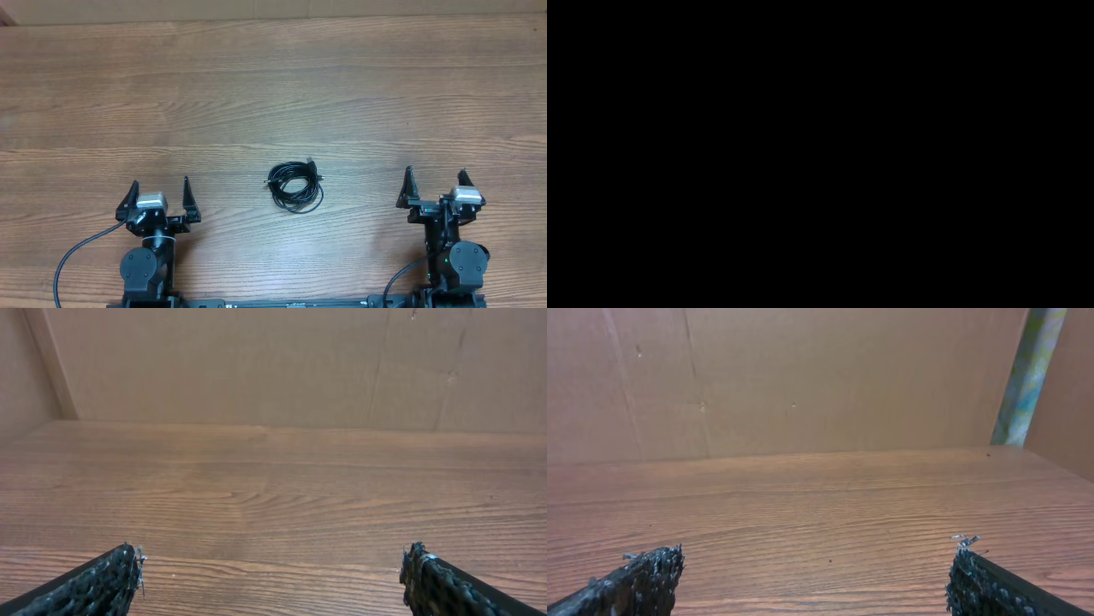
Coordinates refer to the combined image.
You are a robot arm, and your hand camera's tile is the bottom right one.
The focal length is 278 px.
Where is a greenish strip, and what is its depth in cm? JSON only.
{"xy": [1028, 367], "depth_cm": 60.5}
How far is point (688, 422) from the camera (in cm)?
59.1
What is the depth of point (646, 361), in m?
0.535
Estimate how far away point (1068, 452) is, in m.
0.553
